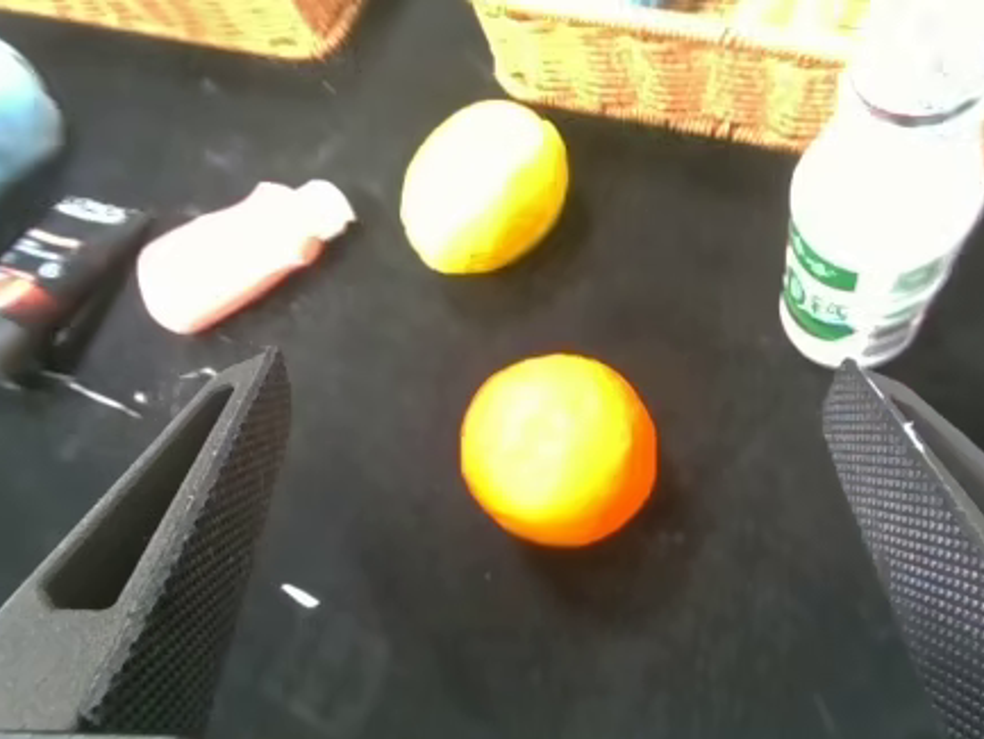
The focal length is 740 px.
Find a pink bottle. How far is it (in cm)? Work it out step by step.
Pixel: (212, 264)
Edge pixels: (144, 303), (344, 196)
Apparent span = sqrt((344 - 144)^2 + (303 - 196)^2) = 227 px
Real span ≈ 12.1 cm
Distance from the camera = focal length * real span / apparent span = 740 * 12.1 / 227 = 39.4 cm
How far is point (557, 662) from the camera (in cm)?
29.8
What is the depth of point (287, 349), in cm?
38.1
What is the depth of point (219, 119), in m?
0.443
